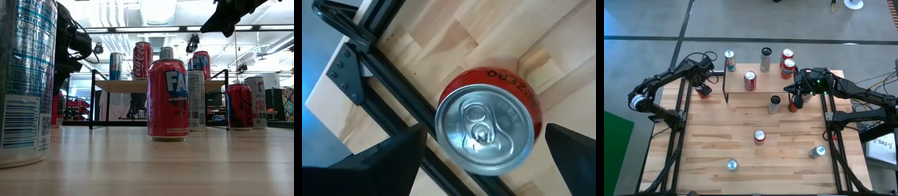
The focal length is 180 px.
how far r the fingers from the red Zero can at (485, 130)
0.022 m

